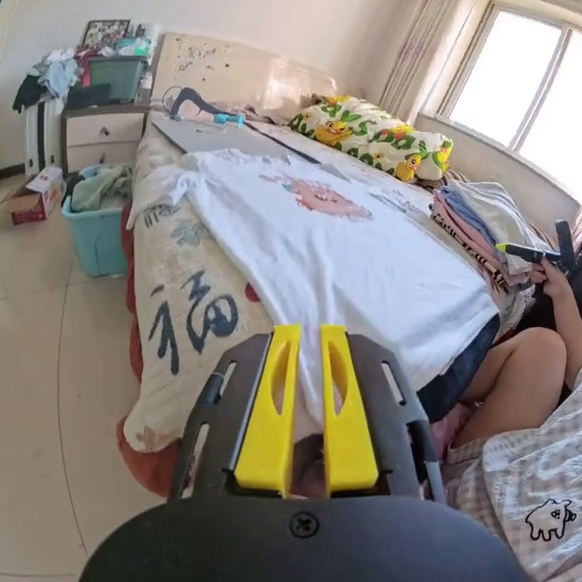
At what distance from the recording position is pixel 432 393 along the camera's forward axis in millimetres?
290

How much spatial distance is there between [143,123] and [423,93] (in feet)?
7.743

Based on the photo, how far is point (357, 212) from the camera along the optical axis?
605 mm

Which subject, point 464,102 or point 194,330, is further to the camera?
point 464,102

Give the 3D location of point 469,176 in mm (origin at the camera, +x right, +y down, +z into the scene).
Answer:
(1467, -1008, 1791)

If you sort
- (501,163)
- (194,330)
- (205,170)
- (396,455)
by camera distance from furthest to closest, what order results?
(501,163)
(205,170)
(194,330)
(396,455)

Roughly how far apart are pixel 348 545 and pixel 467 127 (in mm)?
2797

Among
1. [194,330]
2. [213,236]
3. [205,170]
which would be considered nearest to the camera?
[194,330]

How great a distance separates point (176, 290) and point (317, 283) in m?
0.170

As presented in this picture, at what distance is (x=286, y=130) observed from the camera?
1875 mm

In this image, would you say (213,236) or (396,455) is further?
(213,236)

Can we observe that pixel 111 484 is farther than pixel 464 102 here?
No

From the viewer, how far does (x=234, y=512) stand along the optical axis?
4.4cm

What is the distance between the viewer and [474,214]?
30.76 inches

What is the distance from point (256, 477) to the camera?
0.185 ft

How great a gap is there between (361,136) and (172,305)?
1.874 meters

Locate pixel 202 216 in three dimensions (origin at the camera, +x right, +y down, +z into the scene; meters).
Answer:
(-0.138, -0.117, 0.390)

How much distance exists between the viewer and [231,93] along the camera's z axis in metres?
2.015

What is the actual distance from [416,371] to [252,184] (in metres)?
0.497

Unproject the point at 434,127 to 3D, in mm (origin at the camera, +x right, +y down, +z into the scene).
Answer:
(1298, -1568, 1980)

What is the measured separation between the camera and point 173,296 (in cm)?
28.7

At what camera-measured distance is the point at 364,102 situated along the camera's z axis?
1.798m

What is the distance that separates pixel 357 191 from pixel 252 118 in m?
1.648
